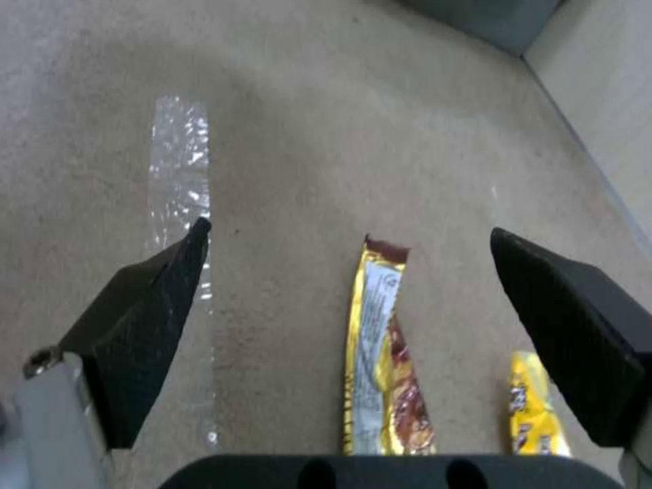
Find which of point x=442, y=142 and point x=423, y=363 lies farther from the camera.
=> Point x=442, y=142
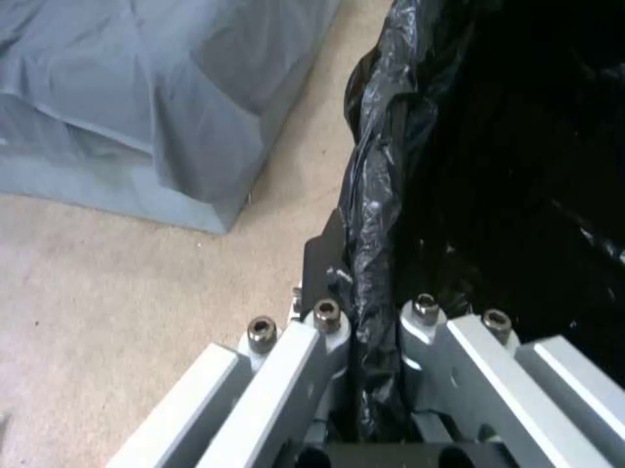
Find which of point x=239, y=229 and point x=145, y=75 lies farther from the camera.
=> Point x=239, y=229
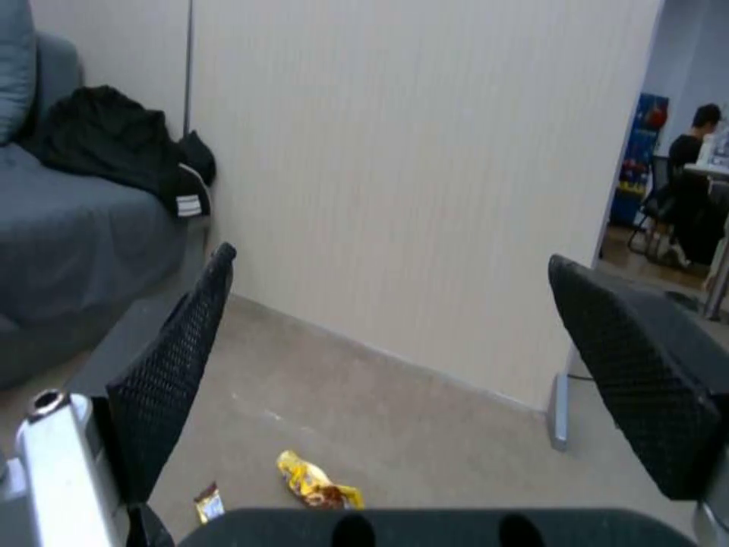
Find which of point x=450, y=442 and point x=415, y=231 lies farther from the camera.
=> Point x=415, y=231
